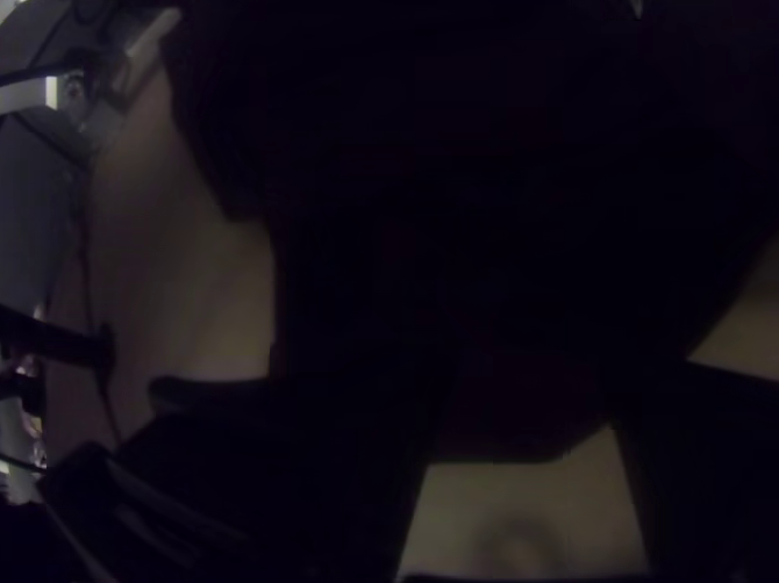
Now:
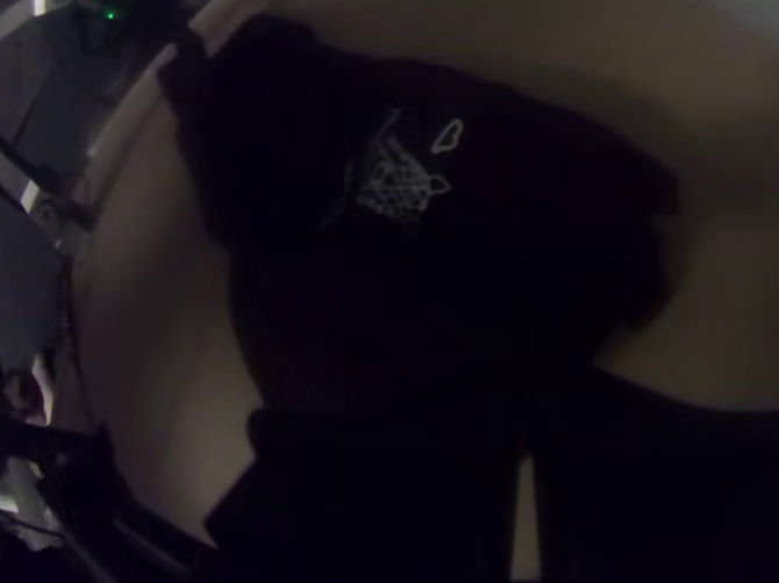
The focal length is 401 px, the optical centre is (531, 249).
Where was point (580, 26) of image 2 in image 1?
out of view
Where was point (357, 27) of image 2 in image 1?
out of view
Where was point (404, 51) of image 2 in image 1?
out of view
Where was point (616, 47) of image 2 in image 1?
out of view
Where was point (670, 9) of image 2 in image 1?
out of view
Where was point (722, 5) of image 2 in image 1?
out of view
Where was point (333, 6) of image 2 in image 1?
out of view
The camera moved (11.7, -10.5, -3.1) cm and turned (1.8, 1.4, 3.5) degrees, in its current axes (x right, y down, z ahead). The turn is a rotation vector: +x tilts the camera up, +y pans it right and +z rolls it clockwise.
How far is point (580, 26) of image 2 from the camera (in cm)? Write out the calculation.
In image 1: out of view, so can't triangulate
Estimated depth ≈ 28.6 cm
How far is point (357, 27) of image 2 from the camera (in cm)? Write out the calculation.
In image 1: out of view, so can't triangulate
Estimated depth ≈ 32.7 cm
